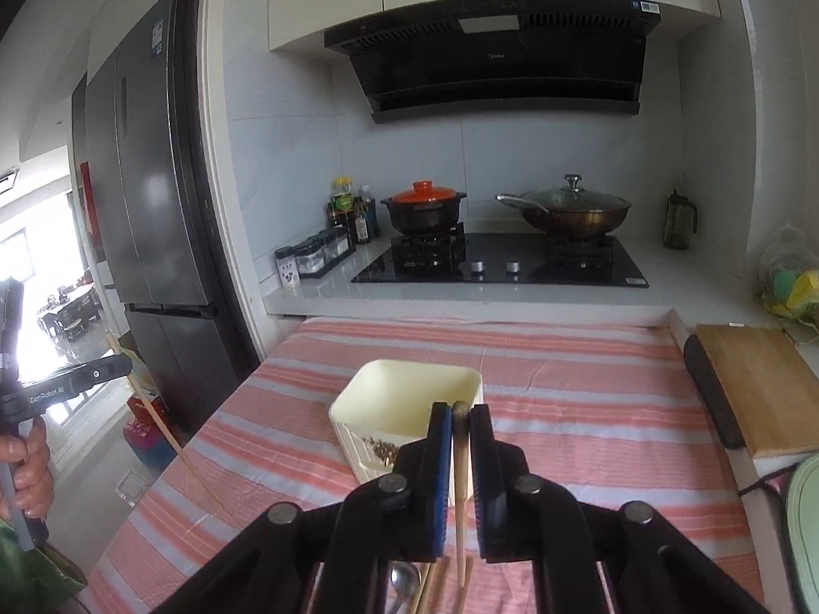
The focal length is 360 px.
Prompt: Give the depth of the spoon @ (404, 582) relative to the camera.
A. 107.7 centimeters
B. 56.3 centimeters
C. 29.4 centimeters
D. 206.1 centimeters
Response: C.

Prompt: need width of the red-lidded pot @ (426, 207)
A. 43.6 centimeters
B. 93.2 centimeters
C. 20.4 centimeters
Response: C.

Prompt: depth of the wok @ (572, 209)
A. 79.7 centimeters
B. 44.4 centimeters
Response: A.

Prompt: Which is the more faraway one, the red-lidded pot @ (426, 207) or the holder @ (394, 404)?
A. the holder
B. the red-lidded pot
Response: B.

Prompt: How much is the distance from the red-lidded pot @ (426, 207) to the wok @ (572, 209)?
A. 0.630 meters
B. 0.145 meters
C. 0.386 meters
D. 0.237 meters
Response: C.

